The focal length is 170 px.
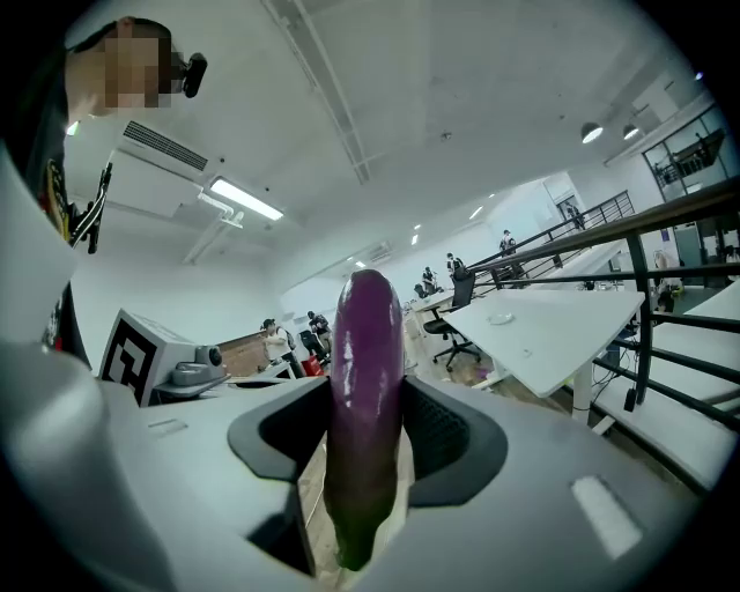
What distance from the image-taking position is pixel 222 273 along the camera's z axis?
2.691 m

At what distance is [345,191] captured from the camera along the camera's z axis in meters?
3.278

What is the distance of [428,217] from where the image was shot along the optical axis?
322.2 centimetres

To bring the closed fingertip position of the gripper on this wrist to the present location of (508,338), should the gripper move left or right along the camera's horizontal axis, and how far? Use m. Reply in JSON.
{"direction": "right", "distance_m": 0.595}

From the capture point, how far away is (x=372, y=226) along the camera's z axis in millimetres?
3376

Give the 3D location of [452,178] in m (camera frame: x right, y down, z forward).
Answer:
(1.659, -2.337, 2.976)

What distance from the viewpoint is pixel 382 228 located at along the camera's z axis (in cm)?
335.9

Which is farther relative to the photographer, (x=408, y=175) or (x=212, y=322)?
(x=408, y=175)

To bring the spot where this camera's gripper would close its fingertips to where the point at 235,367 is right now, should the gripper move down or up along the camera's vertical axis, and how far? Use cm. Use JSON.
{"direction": "down", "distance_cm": 111.3}

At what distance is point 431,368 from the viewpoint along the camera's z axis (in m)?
2.235

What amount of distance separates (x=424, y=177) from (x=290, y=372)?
443.0 centimetres

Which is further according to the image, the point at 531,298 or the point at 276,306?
the point at 276,306

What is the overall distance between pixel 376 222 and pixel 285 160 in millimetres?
1971

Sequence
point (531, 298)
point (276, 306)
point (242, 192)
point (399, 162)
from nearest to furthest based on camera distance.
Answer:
point (531, 298) → point (242, 192) → point (399, 162) → point (276, 306)

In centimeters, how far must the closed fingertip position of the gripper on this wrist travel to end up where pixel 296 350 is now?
433.8

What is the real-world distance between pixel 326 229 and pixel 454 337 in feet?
10.312

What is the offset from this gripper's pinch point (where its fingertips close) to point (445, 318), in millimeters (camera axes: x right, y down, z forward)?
(637, 153, 1289)

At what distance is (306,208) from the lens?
3275 millimetres

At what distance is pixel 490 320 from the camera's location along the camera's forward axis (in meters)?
0.866

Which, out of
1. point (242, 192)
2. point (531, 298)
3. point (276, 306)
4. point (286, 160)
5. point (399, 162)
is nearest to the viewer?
point (531, 298)

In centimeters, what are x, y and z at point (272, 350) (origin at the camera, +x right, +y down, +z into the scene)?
(-166.0, 96.2, 265.3)

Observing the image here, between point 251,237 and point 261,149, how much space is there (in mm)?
1914

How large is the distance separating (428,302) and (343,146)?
2.805 meters

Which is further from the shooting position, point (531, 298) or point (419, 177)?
point (419, 177)

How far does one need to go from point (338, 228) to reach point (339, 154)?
1.444m

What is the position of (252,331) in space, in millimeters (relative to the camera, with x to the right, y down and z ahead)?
(-2235, 707, 2914)

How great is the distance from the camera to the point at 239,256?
318.1cm
